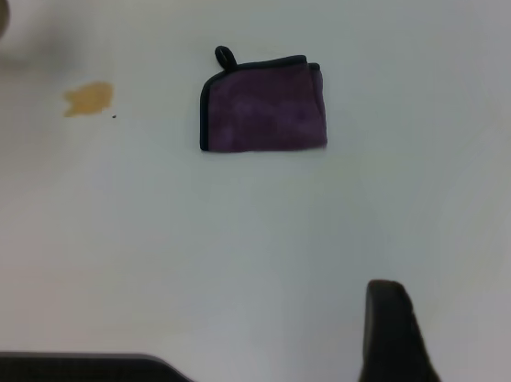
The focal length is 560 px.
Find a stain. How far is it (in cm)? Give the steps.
Position in the image: (87, 99)
Edge pixels: (66, 101), (113, 96)
Apparent size = √((113 − 66)² + (101 − 96)²) = 47 px
Physical size ≈ 4.8 cm
Depth = focal length × physical size ÷ apparent size = 560 × 4.8 ÷ 47 = 57.2 cm
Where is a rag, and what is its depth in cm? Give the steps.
Position in the image: (265, 107)
Edge pixels: (200, 99), (323, 99)
Apparent size = 323 − 200 = 123 px
Physical size ≈ 12.8 cm
Depth = focal length × physical size ÷ apparent size = 560 × 12.8 ÷ 123 = 58.3 cm
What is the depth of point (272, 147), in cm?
55.9
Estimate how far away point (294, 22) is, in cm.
65.8
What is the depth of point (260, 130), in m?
0.562
